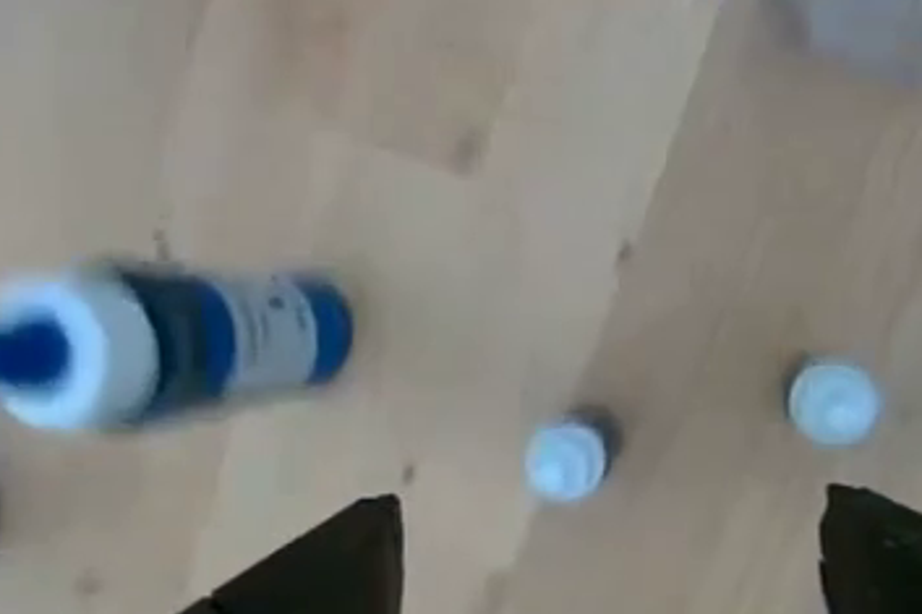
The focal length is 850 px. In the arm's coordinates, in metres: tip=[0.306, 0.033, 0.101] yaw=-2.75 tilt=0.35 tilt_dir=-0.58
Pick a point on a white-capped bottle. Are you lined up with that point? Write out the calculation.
White-capped bottle: pixel (568, 458)
Going straight down, the gripper lands at: (654, 410)
Error right in the image ≈ -0.019 m
Error up in the image ≈ -0.009 m
Image right, in the arm's axes = (cos(yaw), sin(yaw)) = (cos(-2.75), sin(-2.75)) = (-0.924, -0.382)
Image up, in the arm's axes = (-sin(yaw), cos(yaw)) = (0.382, -0.924)
Move = error right · image right + error up · image up = -0.019 · (-0.924, -0.382) + (-0.009) · (0.382, -0.924) = (0.014, 0.016) m
New position = tip + move = (0.306, 0.033) + (0.014, 0.016) = (0.320, 0.049) m
Distance to move = √(0.014² + 0.016²) = 0.021 m
Lined up (within 0.02 m)? 0.021 ≥ 0.02, so no
